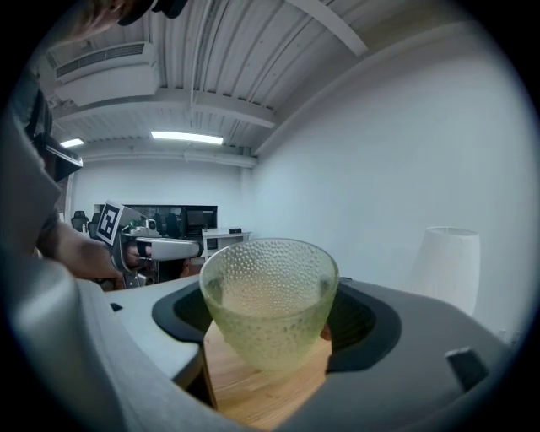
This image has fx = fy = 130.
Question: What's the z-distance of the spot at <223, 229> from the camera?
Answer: 2.94 m

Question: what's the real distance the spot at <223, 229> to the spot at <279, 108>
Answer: 2.74 m

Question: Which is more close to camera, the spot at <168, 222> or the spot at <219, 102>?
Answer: The spot at <219, 102>

